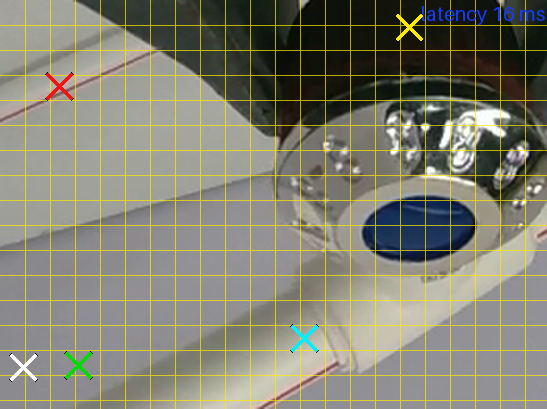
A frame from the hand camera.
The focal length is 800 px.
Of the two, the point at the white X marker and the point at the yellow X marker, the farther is the point at the white X marker.
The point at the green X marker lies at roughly 647 mm from the camera.
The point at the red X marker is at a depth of 598 mm.
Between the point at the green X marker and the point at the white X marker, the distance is 40 mm.
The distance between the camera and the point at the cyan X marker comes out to 207 mm.
